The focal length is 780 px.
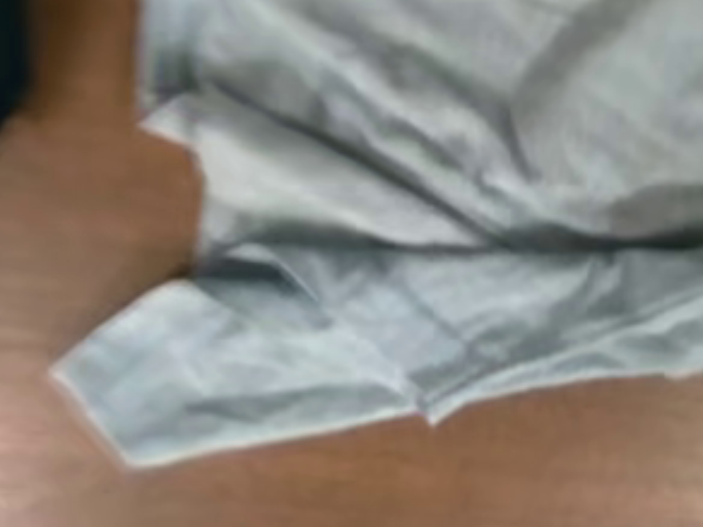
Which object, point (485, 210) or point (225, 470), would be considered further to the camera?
point (225, 470)

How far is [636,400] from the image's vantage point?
0.825 ft

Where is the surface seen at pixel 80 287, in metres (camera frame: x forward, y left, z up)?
(0.262, 0.081, -0.008)

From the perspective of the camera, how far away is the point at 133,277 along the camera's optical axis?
259mm

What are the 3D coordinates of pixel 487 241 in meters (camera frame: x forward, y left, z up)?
(0.242, -0.043, 0.007)

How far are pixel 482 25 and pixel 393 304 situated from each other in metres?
0.087

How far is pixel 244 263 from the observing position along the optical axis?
0.249 meters

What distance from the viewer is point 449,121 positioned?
0.774 feet

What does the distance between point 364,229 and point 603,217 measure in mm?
75

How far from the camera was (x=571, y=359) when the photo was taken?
0.787ft

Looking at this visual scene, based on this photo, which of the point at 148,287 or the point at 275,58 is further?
the point at 148,287

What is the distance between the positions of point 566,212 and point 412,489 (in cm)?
10.8

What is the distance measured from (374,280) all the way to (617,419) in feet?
0.318

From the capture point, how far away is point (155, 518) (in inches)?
10.94

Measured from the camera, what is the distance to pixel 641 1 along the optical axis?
0.224m

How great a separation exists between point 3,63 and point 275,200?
0.257 ft

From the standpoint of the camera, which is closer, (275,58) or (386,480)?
(275,58)

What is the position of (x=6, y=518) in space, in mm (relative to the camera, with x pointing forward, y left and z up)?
(283, 113, -86)

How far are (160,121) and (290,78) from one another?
3.9 centimetres

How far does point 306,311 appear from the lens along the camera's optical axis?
0.240 meters

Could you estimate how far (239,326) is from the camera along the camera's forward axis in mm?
247
